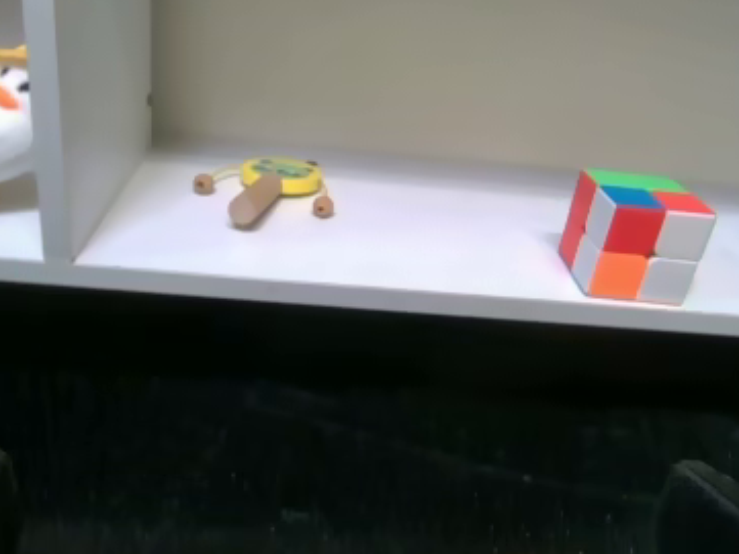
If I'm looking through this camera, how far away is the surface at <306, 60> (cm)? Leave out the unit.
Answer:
44.9
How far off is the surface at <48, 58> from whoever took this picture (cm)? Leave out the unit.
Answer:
26.3
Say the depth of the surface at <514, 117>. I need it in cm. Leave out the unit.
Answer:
48.3
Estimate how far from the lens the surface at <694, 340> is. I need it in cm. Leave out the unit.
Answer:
46.3
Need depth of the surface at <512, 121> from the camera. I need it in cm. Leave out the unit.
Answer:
48.5
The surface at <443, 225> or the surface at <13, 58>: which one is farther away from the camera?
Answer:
surface at <443, 225>
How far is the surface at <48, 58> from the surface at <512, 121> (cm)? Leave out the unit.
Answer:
32.2
